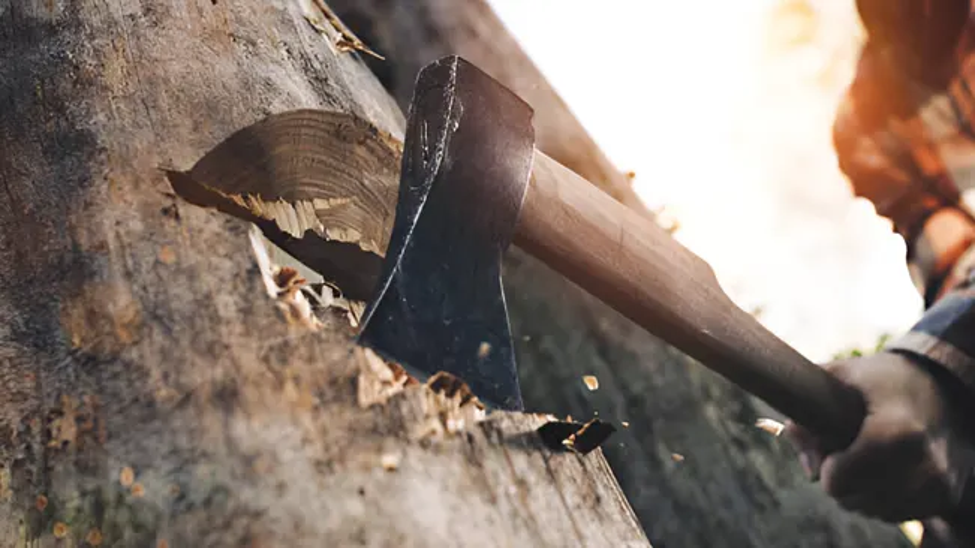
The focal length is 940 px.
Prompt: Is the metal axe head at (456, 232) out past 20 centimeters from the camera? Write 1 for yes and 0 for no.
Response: 1

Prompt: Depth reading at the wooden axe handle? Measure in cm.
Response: 60.0 centimeters

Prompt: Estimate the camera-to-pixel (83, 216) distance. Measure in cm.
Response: 43.4 centimeters

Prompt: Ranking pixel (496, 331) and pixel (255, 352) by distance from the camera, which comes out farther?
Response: pixel (496, 331)

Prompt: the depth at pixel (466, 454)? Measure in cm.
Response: 38.1 centimeters

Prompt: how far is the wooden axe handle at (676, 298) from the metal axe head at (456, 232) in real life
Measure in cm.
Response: 18.8 centimeters

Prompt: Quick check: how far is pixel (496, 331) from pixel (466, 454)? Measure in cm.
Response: 9.5 centimeters

